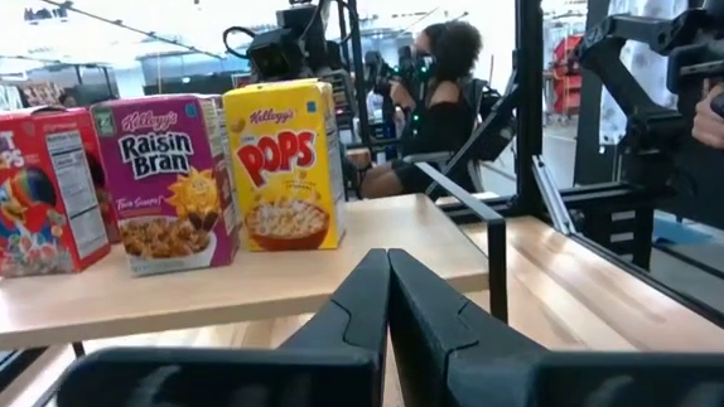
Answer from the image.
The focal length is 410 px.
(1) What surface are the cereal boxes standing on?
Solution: A pale wooden shelf
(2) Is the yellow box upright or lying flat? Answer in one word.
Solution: Upright
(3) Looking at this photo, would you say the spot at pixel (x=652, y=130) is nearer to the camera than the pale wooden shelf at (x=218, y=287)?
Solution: No
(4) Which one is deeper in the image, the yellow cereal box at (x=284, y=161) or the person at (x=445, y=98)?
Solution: The person
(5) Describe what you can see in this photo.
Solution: Several colourful cereal boxes stand on a pale wooden shelf, with a dark gripper reaching in from the bottom of the view. Behind them is a bright workspace where a person with dark curly hair sits among black equipment. Another person's hand is partly visible at the right edge.
